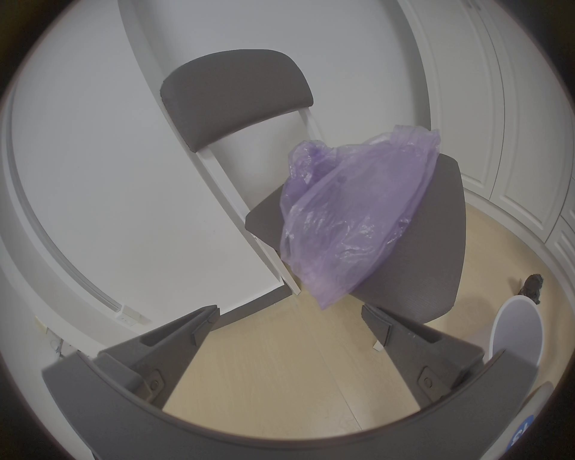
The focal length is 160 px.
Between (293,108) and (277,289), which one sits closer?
(293,108)

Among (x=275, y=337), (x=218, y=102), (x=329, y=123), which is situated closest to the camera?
(x=218, y=102)

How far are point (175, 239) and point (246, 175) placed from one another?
0.374 meters

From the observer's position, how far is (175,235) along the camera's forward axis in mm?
354

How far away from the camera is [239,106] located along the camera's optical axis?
0.265 m

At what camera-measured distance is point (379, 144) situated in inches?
9.39

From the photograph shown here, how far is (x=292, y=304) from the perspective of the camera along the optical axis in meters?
0.603

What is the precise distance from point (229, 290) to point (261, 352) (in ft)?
0.897

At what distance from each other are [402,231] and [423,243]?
28 mm

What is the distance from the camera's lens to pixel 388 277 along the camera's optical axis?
13.3 centimetres

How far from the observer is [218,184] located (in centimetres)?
31.9

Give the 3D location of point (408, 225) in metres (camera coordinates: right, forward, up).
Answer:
(0.147, 0.156, 0.007)

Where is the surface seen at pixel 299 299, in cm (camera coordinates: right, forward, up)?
(5.5, 60.6, -28.2)

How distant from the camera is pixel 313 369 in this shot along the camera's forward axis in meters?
0.396

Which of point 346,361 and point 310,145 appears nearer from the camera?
point 310,145

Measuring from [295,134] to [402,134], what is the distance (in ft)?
1.462

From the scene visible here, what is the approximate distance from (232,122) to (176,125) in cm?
11.2

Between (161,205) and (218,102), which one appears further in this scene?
(161,205)

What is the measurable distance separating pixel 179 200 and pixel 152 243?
0.509 feet

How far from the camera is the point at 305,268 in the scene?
0.162 meters

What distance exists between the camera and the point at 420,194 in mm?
161

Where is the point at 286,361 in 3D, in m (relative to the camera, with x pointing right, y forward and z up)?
(0.000, 0.443, -0.453)

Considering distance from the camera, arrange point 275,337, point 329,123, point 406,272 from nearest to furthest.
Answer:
1. point 406,272
2. point 275,337
3. point 329,123
